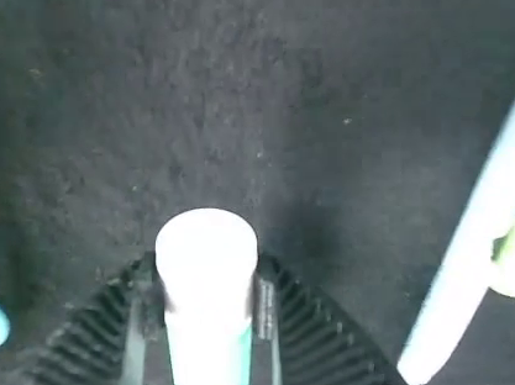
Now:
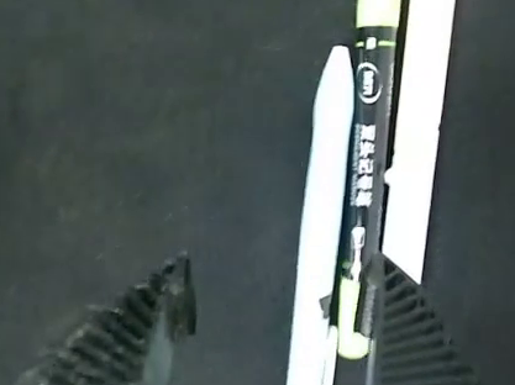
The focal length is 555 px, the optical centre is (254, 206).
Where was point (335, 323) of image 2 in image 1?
[499, 258]
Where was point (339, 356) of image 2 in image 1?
[489, 286]
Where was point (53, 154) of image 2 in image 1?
[209, 34]
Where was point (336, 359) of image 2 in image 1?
[485, 289]
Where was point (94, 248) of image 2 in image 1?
[243, 148]
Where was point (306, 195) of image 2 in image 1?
[512, 119]
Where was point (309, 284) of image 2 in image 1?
[486, 218]
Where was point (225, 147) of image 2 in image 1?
[422, 46]
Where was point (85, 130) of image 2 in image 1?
[252, 6]
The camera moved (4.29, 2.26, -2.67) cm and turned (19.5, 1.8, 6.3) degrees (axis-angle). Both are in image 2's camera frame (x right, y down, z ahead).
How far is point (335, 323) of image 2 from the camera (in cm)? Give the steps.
In image 1: (499, 258)
Lens distortion: small
Corrected for the turn = (499, 258) rotated by (-19.5, -1.8, -6.3) degrees = (514, 431)
Parallax in x = 514 − 335 = 179 px
Pixels from centre = 514 − 254 = 260 px
Depth = (focal length × move right − pixels from centre × move ahead) / parallax = (555 × 4.29 − 260 × (-2.67)) / 179 = (2380.95 − (-694.2)) / 179 = 3075.15 / 179 = 17.2 cm
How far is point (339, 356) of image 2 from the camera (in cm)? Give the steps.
In image 1: (489, 286)
Lens distortion: small
Corrected for the turn = (489, 286) rotated by (-19.5, -1.8, -6.3) degrees = (512, 465)
Parallax in x = 512 − 339 = 173 px
Pixels from centre = 512 − 254 = 258 px
Depth = (focal length × move right − pixels from centre × move ahead) / parallax = (555 × 4.29 − 258 × (-2.67)) / 173 = (2380.95 − (-688.86)) / 173 = 3069.81 / 173 = 17.7 cm
